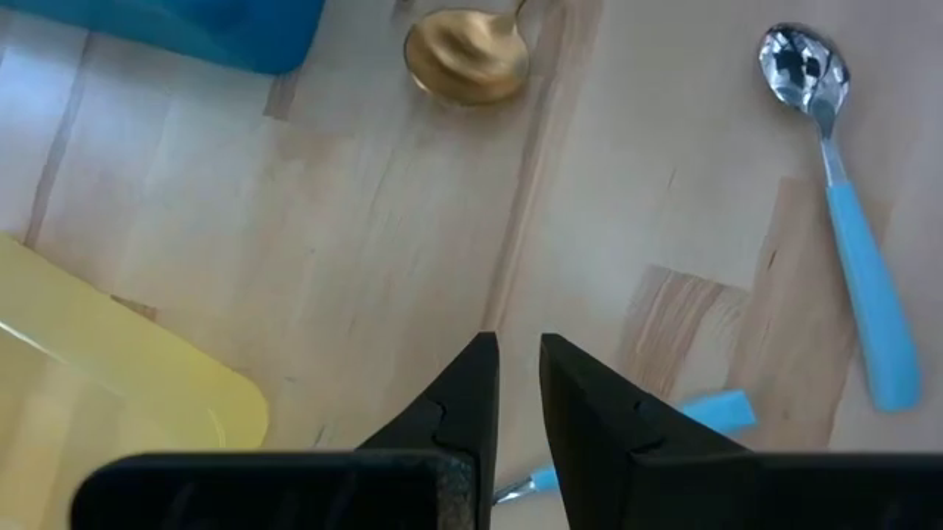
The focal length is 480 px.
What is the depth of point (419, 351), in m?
0.20
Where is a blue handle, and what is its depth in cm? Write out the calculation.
Pixel: (889, 346)
Edge pixels: (851, 184), (902, 410)
Span in the image = sqrt((902 - 851)^2 + (410 - 184)^2) = 232 px
Real span: about 8.7 cm
Depth = focal length * real span / span in the image = 480 * 8.7 / 232 = 18.0 cm
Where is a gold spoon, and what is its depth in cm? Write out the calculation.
Pixel: (466, 46)
Edge pixels: (407, 63), (527, 49)
Span in the image = sqrt((527 - 407)^2 + (63 - 49)^2) = 121 px
Real span: about 4.7 cm
Depth = focal length * real span / span in the image = 480 * 4.7 / 121 = 18.6 cm
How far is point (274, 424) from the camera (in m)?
0.20
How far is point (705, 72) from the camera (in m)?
0.20
